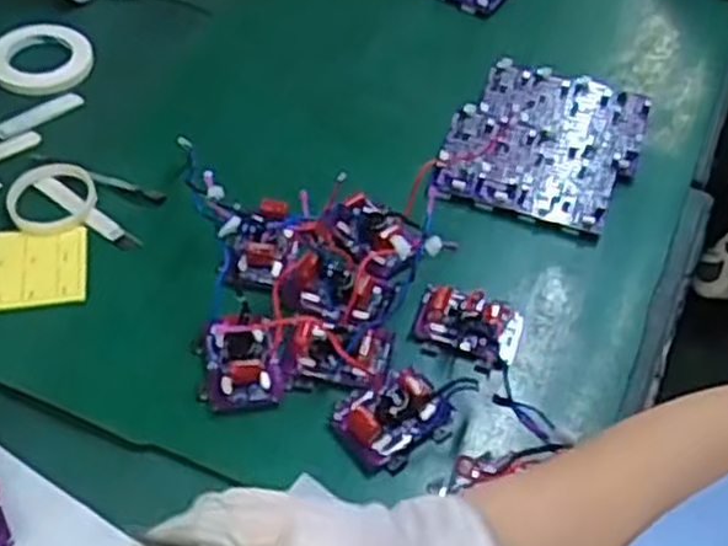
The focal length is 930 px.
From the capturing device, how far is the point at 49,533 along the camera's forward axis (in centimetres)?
74.9

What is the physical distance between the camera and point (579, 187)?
101.7 cm

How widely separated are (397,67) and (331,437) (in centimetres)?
58.1

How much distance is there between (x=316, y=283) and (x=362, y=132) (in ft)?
1.072

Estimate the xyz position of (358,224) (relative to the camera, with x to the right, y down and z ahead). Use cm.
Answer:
(-0.6, -5.0, 95.4)

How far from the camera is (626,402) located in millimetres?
874

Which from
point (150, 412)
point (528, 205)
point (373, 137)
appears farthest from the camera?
point (373, 137)

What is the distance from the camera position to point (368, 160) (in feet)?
3.841

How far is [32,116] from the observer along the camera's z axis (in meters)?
1.055

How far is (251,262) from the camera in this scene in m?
0.928

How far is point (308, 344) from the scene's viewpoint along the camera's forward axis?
0.857 meters

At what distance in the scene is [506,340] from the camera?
878mm

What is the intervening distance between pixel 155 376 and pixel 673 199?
60.3 centimetres

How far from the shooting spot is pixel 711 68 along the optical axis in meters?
1.232

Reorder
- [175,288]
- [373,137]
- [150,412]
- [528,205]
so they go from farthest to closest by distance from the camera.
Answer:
[373,137], [528,205], [175,288], [150,412]

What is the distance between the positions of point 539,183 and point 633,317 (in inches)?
7.16

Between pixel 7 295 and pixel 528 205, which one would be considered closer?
pixel 7 295

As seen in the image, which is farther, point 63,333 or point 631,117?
point 631,117

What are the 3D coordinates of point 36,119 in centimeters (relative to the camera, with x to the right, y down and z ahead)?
(-37.4, -17.5, 105.4)

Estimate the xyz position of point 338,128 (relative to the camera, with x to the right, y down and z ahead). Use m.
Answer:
(-0.032, -0.181, 1.159)

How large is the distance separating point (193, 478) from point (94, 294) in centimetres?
22.7

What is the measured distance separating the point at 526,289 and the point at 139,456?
41.2cm
